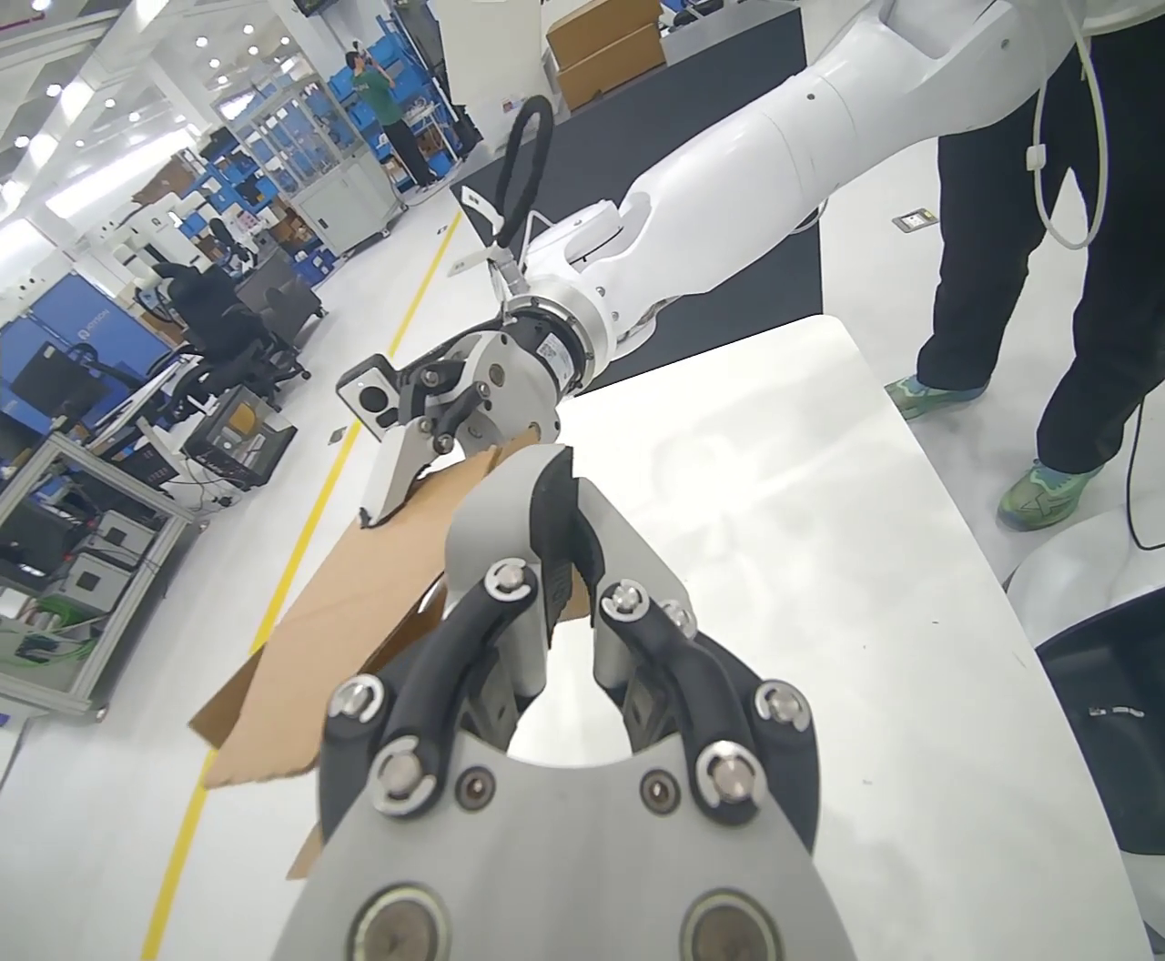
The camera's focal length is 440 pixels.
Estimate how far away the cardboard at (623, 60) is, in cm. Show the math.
True size ≈ 20.6 cm
Opposite edges: (562, 92), (660, 42)
Size in the image = sqrt((660 - 562)^2 + (92 - 42)^2) = 110 px
Distance = focal length * true size / size in the image = 440 * 20.6 / 110 = 82.4 cm
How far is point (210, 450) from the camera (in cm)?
237.1
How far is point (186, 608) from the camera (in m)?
2.155
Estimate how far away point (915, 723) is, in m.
0.290
